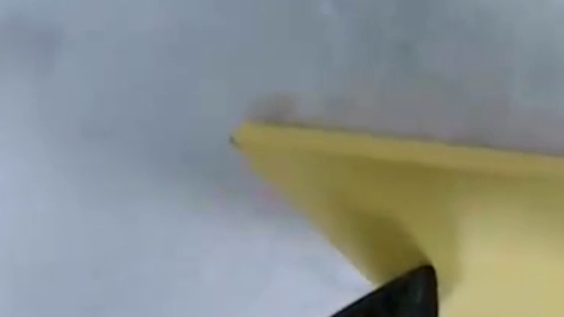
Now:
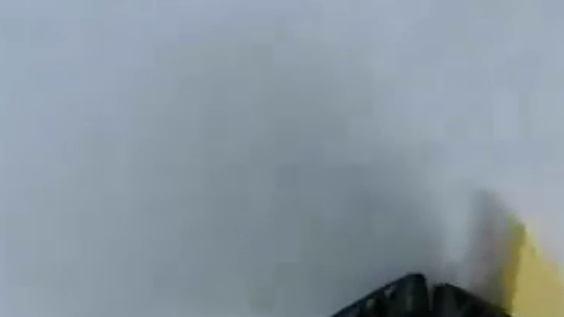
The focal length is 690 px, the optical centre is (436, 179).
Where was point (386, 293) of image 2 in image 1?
on the gripper
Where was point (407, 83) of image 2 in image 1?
out of view
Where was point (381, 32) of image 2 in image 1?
out of view
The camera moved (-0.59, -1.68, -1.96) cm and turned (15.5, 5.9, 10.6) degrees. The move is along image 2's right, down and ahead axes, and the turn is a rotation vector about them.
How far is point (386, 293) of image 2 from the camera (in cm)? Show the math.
Match in image 1: it moves with the camera, so can't triangulate
Estimated depth ≈ 11.9 cm
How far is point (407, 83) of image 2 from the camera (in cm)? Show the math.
Match in image 1: out of view, so can't triangulate
Estimated depth ≈ 12.9 cm
